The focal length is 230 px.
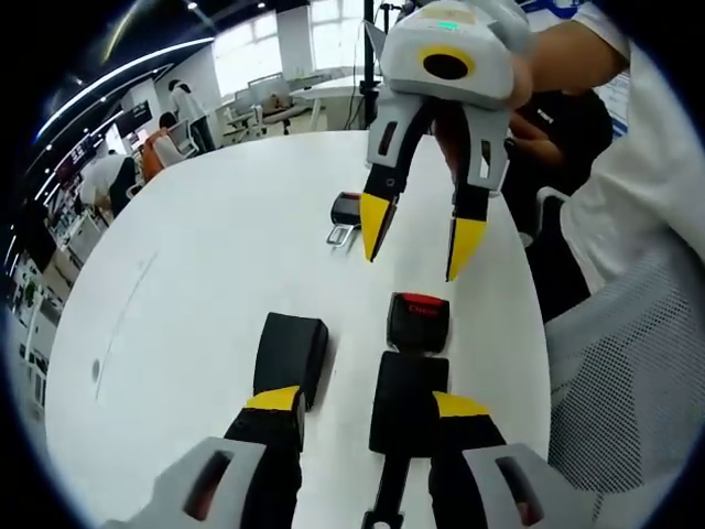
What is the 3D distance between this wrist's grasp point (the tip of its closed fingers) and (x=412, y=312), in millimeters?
85

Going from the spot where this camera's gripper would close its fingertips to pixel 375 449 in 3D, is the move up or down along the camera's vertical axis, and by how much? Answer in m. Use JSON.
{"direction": "down", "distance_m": 0.054}

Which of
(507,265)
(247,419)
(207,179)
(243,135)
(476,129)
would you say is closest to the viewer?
(247,419)

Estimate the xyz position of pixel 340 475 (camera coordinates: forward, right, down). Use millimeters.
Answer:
(130, -15, 147)

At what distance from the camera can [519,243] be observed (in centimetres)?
26.4

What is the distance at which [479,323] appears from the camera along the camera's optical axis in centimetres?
20.1

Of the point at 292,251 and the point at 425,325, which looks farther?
the point at 292,251

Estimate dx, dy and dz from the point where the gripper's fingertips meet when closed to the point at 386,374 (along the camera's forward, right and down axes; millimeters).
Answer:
(38, 14, 7)

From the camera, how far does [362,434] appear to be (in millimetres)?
150

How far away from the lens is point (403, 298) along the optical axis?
191 mm

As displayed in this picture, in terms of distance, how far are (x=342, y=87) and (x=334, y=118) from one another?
84.9 cm

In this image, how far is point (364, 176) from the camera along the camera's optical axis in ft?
1.179

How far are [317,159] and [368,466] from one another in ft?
1.591

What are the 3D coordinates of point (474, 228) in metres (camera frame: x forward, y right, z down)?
(0.139, 0.075, -0.034)

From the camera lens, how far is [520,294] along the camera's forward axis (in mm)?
217

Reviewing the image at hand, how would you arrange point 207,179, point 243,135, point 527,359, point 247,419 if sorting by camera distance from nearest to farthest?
point 247,419 → point 527,359 → point 207,179 → point 243,135

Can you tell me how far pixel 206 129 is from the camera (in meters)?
1.870

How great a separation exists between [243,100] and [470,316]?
360.3 cm

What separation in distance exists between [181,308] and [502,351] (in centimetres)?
34.6

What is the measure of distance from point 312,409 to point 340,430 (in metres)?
0.028

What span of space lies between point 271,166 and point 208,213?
0.165m

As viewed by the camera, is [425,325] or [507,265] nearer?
[425,325]

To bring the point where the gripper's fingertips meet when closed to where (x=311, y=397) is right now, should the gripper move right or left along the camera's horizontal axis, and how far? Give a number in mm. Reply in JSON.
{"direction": "left", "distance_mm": 42}

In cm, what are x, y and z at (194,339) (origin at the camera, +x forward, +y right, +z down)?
(18.9, -17.1, 6.1)

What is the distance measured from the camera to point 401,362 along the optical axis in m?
0.158

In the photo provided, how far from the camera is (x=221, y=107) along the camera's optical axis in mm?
2286
